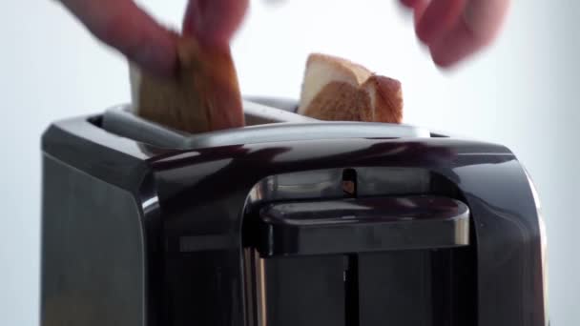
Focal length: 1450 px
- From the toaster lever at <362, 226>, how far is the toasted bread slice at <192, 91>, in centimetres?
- 9.8 cm
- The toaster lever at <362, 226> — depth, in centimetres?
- 52.0 cm
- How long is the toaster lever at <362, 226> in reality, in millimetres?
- 76 mm
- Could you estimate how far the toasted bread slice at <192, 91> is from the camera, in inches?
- 22.5 in
